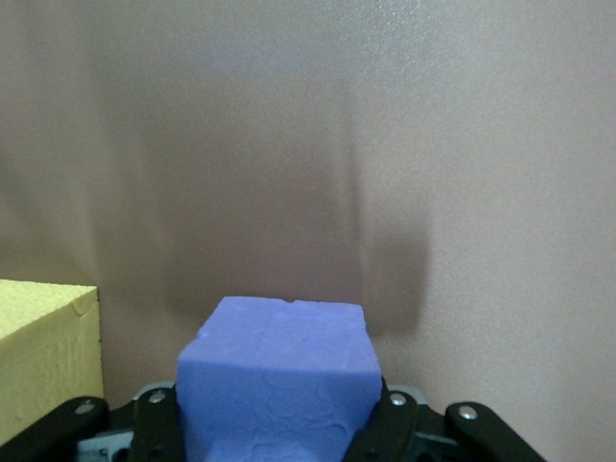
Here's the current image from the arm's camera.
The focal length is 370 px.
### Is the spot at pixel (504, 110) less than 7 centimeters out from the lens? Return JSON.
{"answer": false}

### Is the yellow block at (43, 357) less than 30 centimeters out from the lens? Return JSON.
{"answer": true}

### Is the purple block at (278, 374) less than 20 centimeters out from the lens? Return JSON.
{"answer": true}

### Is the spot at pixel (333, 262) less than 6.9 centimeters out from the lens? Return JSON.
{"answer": false}

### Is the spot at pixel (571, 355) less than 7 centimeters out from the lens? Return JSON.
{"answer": false}

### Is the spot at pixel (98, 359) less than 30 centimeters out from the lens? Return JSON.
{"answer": true}

